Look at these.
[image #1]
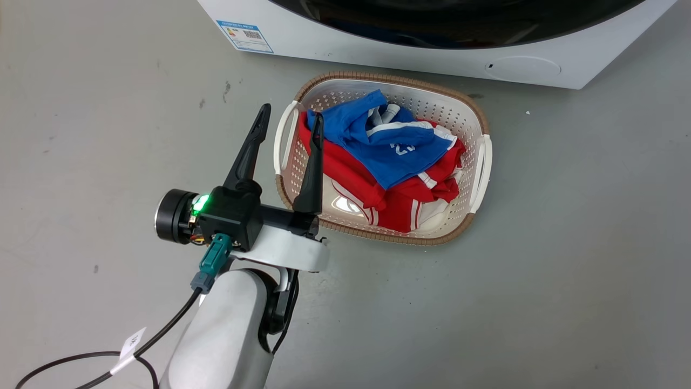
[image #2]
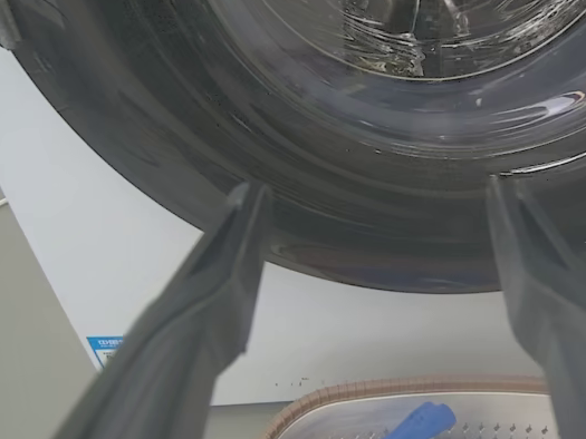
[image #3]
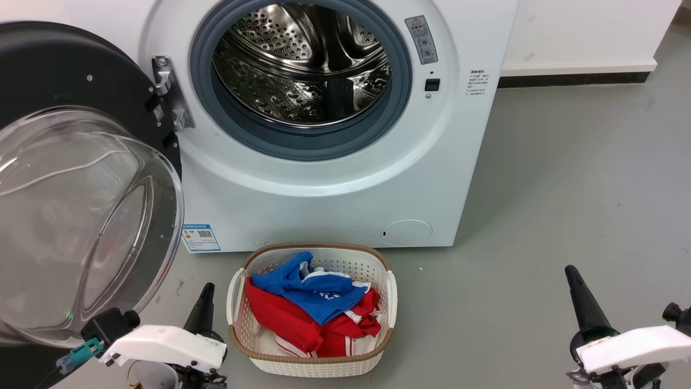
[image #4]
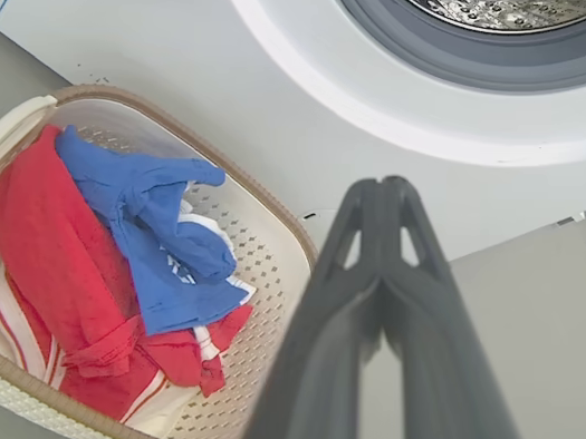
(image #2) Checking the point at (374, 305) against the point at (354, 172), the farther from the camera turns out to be the point at (374, 305).
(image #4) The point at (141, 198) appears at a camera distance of 43.4 centimetres.
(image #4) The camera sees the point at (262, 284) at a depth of 59.1 centimetres.
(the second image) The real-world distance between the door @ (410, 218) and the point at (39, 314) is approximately 55.1 centimetres.
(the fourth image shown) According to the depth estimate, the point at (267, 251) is 58.0 centimetres from the camera.
